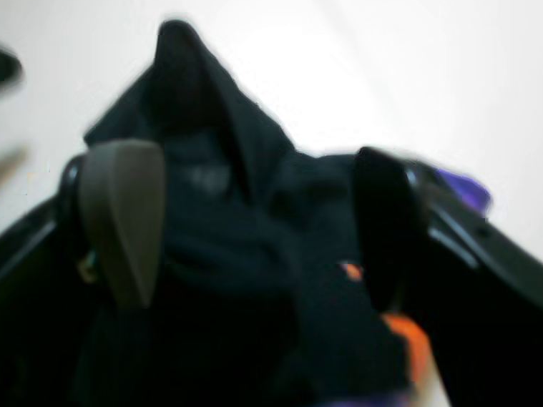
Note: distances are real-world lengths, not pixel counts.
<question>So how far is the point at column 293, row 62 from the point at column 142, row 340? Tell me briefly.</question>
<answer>Around 244 mm.</answer>
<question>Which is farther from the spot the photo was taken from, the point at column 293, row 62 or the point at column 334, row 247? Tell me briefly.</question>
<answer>The point at column 293, row 62 is more distant.</answer>
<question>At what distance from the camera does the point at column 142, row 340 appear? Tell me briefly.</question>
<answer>195 mm, roughly.</answer>
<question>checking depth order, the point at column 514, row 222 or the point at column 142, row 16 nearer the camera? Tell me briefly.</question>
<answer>The closer one is the point at column 514, row 222.</answer>
